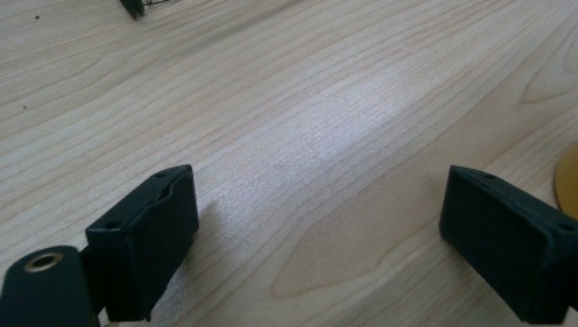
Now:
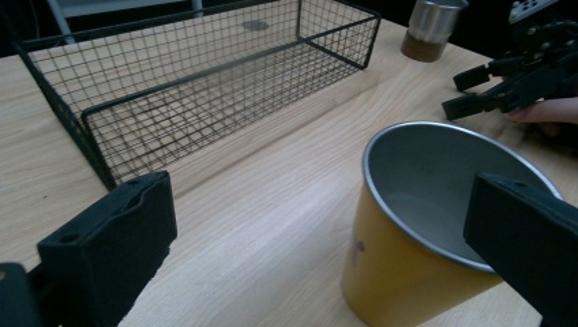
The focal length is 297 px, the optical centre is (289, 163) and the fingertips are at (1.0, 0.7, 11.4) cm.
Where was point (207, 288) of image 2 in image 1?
[296, 176]
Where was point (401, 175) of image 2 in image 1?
out of view
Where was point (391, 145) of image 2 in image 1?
out of view
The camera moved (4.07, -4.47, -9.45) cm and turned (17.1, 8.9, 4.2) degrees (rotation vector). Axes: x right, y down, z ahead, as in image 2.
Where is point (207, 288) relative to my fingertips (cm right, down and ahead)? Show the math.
Same point in image 1: (296, 176)
Lens distortion: small
Without the rotation = (296, 176) rotated by (-17.1, -8.9, -4.2) degrees = (253, 271)
Shift in x = 253 - 207 = 46 px
Pixels from centre = 253 - 289 = -36 px
Depth = (focal length · move right - pixels from centre · move ahead) / shift = (297 · 4.07 - (-36) · (-9.45)) / 46 = (1208.79 - 340.2) / 46 = 868.59 / 46 = 18.9 cm
Right of the camera = (x - centre x) · depth / focal length = (207 - 289) · 18.9 / 297 = -5.2 cm
Down from the camera = (y - centre y) · depth / focal length = (288 - 163) · 18.9 / 297 = 8.0 cm
From the fingertips = (right, down, depth) - fingertips = (-5.2, 8.0, 18.9) - (1.0, 0.7, 11.4) = (-6.2, 7.3, 7.5) cm
Between the fingers? no
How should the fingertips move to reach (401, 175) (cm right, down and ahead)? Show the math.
Same point in image 1: out of view, so can't triangulate
Depth ≈ 17.8 cm
Right of the camera = (x - centre x) · depth / focal length = (401 - 289) · 17.8 / 297 = 6.7 cm
Down from the camera = (y - centre y) · depth / focal length = (175 - 163) · 17.8 / 297 = 0.7 cm
From the fingertips = (right, down, depth) - fingertips = (6.7, 0.7, 17.8) - (1.0, 0.7, 11.4) = (5.7, 0.0, 6.4) cm
Between the fingers? no
